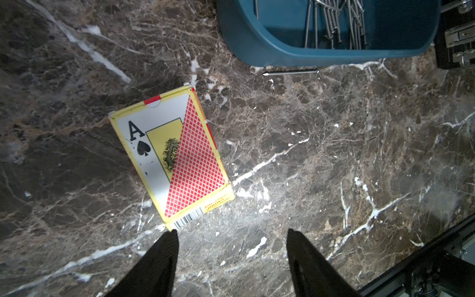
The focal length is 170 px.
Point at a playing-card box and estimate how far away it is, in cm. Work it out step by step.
Location: (162, 128)
Opposite edges: (149, 98), (197, 217)
Size in the image = √((197 − 149)² + (217 − 98)²) = 128 px
True size ≈ 10.2 cm
Distance from the camera = focal length × true size / size in the image = 170 × 10.2 / 128 = 13.5 cm
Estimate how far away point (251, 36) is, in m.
0.117
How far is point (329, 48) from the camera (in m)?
0.208
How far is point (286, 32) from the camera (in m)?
0.186
